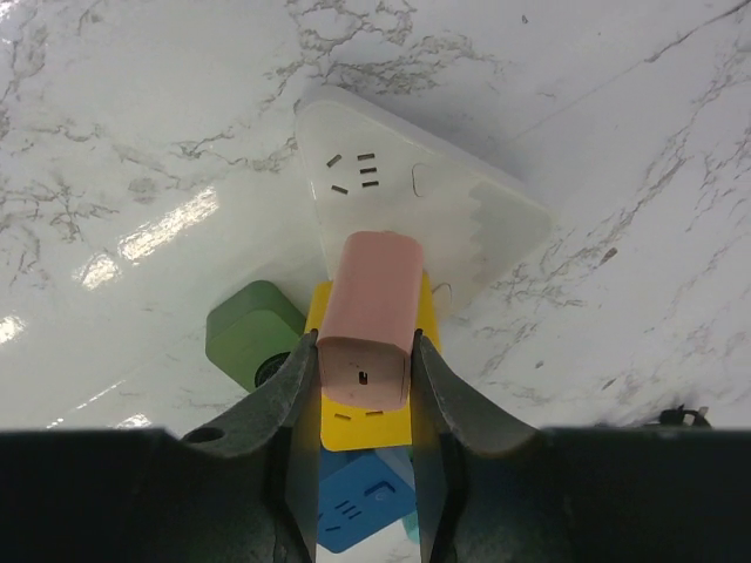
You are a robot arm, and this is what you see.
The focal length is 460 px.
[request] With two side-by-side cameras at this spot, which would have the smaller pixel offset between views: the yellow block at column 347, row 427 or the small pink block at column 366, row 334?
[reply] The yellow block.
[request] If an editor dragged the two together until they overlapped, respecting occlusion by depth, which of the yellow block at column 347, row 427 or the small pink block at column 366, row 334 would get covered?
[reply] The yellow block.
